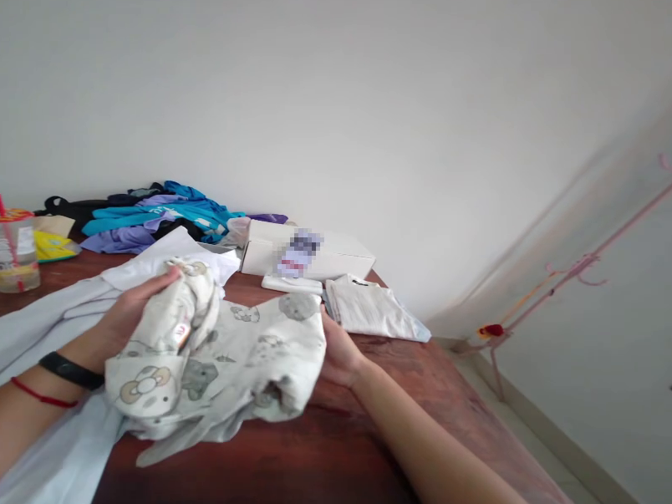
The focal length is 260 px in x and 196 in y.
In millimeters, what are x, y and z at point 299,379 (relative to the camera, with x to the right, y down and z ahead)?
(-33, 154, 229)

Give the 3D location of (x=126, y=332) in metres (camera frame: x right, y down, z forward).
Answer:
(-0.227, 0.115, 0.240)

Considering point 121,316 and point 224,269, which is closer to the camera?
point 121,316

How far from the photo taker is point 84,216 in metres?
0.570

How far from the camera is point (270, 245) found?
59.6cm

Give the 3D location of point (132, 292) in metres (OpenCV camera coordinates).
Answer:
(-0.221, 0.058, 0.243)

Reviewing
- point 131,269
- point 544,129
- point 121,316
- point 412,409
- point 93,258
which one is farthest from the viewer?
point 544,129

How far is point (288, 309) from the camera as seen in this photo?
0.374 metres

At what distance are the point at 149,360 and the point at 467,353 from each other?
5.738 feet

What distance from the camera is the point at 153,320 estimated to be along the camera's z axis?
22.4cm

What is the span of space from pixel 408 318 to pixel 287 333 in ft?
1.005

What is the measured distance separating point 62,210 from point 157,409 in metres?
0.766

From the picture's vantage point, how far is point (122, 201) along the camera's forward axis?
0.675m

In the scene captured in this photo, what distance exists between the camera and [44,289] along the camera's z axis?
38.2cm

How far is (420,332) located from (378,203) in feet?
2.662

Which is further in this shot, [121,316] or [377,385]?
[377,385]

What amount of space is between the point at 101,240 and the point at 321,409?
685mm

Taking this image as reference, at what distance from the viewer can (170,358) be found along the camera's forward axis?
0.721ft

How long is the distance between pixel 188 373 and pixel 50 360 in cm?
13.7

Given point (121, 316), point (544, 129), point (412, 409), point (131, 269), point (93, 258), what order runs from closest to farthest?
point (121, 316) → point (412, 409) → point (131, 269) → point (93, 258) → point (544, 129)

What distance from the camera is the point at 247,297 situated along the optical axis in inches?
21.63

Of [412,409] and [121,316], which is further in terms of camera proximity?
[412,409]

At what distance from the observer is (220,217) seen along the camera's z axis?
0.774m
